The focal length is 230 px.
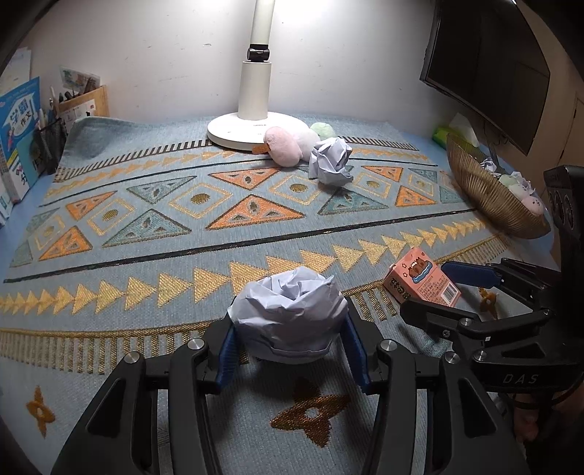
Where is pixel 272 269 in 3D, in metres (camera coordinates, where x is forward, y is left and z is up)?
(0.154, 0.012, -0.018)

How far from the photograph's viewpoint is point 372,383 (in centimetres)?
6.1

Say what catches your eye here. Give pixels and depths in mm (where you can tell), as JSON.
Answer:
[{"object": "box", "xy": [420, 281], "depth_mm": 137}, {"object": "crumpled pale paper ball", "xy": [288, 314], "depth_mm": 86}, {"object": "monitor", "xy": [485, 66]}, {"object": "pen holder", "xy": [49, 143]}, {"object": "golden wire basket", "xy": [489, 190]}]

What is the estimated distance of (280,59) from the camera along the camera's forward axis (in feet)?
1.00

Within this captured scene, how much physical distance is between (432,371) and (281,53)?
0.46 meters

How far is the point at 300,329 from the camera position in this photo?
3.50 inches

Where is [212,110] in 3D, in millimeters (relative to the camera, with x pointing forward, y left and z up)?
(342, 141, 245)

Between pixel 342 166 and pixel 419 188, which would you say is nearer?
pixel 342 166

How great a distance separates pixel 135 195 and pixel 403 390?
0.852ft

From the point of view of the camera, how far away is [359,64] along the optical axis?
335 millimetres

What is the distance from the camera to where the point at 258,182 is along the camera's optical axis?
22.3 cm

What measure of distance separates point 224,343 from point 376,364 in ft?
0.19

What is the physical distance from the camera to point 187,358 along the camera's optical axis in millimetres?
66

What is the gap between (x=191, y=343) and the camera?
0.245 feet

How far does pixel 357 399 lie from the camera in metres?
0.10

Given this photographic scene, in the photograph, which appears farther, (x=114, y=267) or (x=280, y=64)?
(x=280, y=64)

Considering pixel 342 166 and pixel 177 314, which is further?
pixel 342 166

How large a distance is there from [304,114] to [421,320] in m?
0.42
